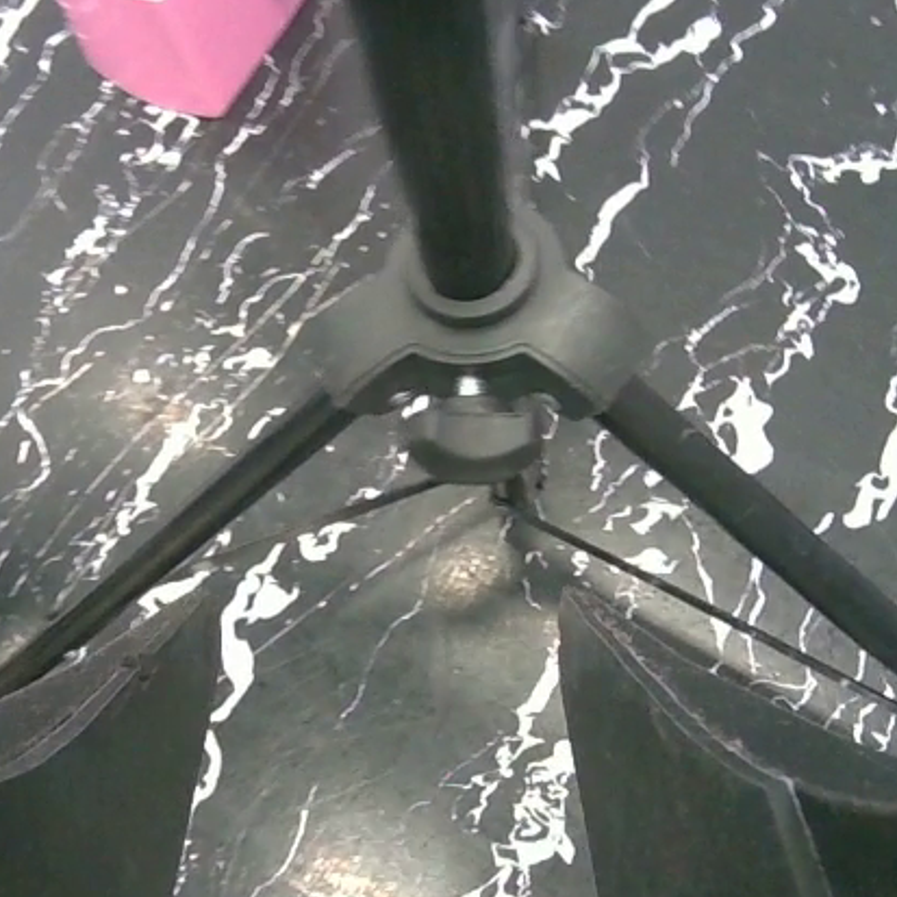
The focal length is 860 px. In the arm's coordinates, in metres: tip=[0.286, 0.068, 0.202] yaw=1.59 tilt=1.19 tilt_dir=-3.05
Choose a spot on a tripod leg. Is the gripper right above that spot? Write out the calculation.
Tripod leg: pixel (670, 446)
Spot straight below the gripper: (480, 704)
Offset right in the picture ≈ 0.056 m
Offset up in the picture ≈ 0.039 m
Picture right, in the arm's axes = (cos(yaw), sin(yaw)) = (cos(1.59), sin(1.59)) = (-0.019, 1.000)
Picture up, in the arm's axes = (-sin(yaw), cos(yaw)) = (-1.000, -0.019)
Move = offset right × picture right + offset up × picture up = 0.056 × (-0.019, 1.000) + 0.039 × (-1.000, -0.019) = (-0.040, 0.055) m
Goal = tip + move = (0.286, 0.068) + (-0.040, 0.055) = (0.246, 0.123) m
Length of the move = √((-0.040)² + 0.055²) = 0.068 m
Lined up (within 0.02 m)? 0.068 ≥ 0.02, so no
